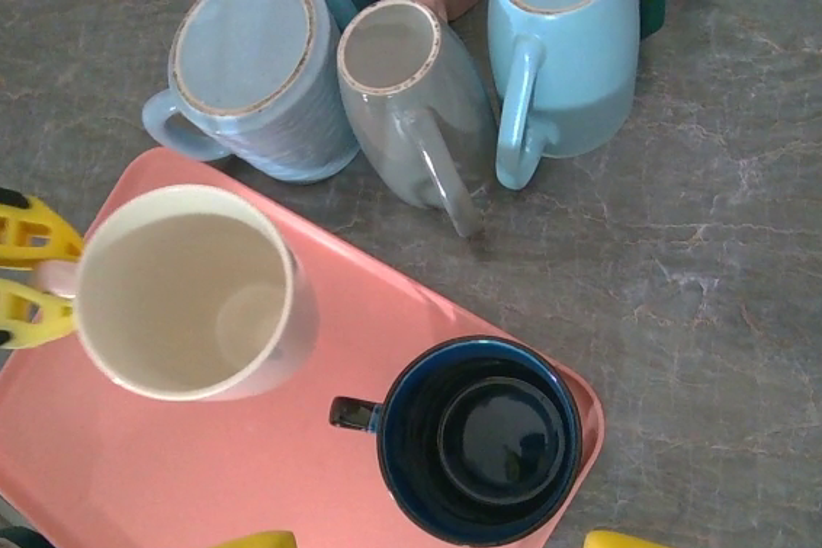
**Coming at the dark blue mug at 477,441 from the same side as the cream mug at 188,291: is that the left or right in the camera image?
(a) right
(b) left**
(b)

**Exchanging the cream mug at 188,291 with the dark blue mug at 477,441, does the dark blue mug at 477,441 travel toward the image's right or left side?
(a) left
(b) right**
(a)

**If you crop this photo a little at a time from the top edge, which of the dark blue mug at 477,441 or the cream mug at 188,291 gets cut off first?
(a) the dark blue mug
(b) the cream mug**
(b)

